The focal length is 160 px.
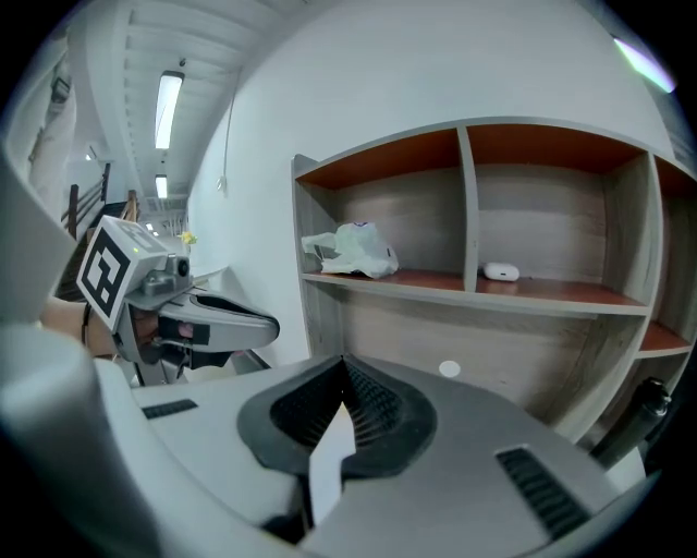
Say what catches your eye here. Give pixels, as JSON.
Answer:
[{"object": "paper", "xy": [330, 456]}]

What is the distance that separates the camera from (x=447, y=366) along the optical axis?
1.064 ft

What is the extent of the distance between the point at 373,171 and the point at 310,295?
30.3 centimetres

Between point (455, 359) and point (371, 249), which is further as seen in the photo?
point (455, 359)

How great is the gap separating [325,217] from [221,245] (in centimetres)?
121.1

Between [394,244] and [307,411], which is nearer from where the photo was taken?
[307,411]

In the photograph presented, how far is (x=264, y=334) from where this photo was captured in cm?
13.8

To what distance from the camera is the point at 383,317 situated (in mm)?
403

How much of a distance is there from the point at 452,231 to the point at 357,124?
355mm

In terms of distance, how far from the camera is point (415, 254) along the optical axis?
1.080ft

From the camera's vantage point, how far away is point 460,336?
299 mm

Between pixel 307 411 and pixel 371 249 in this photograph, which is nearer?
pixel 307 411

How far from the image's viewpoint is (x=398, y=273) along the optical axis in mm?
305

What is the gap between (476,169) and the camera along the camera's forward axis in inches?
8.84

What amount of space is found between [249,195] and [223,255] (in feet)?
2.241

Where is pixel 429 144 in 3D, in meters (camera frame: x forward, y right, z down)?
(0.185, 0.119, -0.190)

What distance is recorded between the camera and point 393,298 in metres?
0.376

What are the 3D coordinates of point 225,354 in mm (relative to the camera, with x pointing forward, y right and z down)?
(149, -135, 87)
